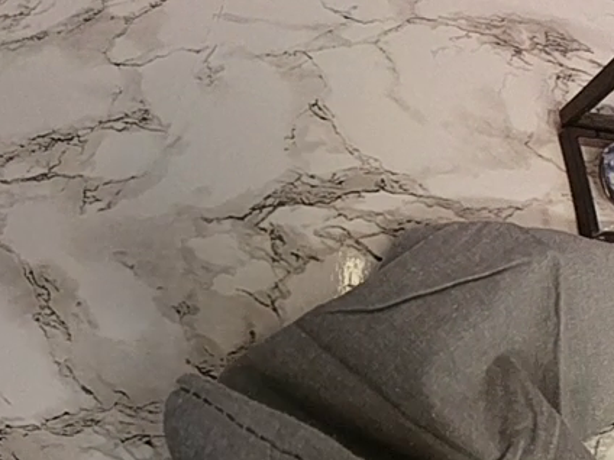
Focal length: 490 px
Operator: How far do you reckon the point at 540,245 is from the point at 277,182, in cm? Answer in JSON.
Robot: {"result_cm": 12}
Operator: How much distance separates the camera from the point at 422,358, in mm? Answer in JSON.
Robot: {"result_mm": 169}
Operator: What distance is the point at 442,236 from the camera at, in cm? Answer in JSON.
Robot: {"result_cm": 20}
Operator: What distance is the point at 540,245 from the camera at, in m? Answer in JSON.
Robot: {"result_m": 0.19}
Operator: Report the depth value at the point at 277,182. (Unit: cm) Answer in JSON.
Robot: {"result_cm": 23}
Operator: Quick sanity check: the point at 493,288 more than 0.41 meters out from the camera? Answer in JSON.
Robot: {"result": false}
